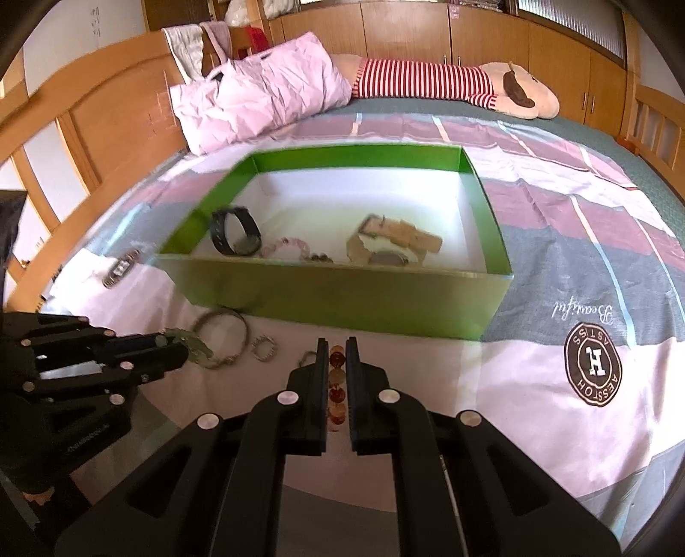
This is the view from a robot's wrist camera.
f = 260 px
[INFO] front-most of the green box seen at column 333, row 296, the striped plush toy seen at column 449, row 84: the green box
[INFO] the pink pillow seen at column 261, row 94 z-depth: 55.0 centimeters
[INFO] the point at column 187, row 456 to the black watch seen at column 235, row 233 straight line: 29.1 centimeters
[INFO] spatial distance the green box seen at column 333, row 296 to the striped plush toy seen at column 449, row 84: 97.0 centimeters
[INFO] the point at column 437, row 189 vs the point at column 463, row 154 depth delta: 5.3 centimeters
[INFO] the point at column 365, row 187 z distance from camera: 32.0 centimeters
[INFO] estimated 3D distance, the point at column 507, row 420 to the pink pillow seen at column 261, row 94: 78.3 centimeters
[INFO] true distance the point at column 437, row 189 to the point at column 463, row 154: 6.1 centimeters
